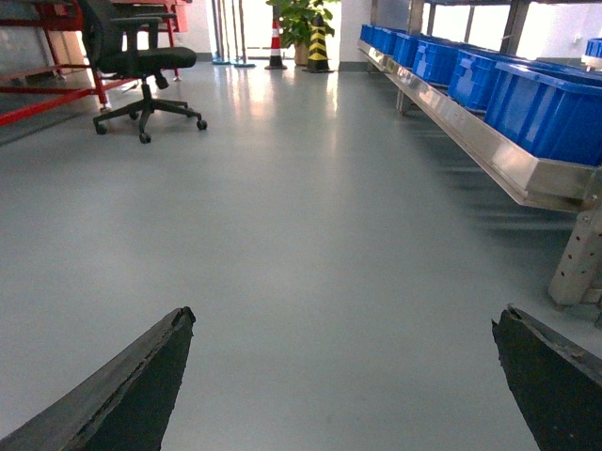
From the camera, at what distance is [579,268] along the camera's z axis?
33.34 inches

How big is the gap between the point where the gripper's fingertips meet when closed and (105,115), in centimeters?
250.1

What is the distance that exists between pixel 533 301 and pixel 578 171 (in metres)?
0.352

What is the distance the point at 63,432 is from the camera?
6.2cm

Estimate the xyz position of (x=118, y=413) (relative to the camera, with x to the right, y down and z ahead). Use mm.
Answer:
(-36, 35, 72)

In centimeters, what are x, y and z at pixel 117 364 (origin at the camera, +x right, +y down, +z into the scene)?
(-3.9, 2.8, 7.8)

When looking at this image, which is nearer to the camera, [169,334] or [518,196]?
[169,334]

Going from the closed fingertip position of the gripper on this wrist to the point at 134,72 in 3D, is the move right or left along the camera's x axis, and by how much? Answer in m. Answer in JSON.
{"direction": "left", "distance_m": 0.906}

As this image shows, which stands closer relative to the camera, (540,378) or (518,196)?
(540,378)

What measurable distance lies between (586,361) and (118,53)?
2.424 m

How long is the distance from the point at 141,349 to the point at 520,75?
3.465 feet

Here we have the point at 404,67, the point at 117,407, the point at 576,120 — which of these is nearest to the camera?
the point at 117,407

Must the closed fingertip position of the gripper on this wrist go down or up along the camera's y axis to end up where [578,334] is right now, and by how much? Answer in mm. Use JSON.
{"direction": "down", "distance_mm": 214}

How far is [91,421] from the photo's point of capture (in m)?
0.065

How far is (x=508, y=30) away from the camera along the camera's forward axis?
7.464 feet

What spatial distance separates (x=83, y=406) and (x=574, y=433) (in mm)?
94

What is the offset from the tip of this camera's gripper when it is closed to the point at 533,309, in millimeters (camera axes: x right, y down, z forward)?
(564, 171, 832)

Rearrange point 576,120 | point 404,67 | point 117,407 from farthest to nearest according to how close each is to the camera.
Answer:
point 404,67, point 576,120, point 117,407

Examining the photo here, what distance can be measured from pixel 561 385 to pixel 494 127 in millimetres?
1100

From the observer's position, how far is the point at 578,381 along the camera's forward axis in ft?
0.233

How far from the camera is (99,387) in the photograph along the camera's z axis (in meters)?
0.072

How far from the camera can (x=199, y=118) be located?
89.53 inches

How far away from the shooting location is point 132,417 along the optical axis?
7.6cm

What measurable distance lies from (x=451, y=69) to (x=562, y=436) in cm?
174.6

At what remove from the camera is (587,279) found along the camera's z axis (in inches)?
33.87

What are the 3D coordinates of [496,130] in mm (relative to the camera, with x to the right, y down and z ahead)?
(516, -278, 1009)

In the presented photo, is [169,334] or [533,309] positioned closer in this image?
[169,334]
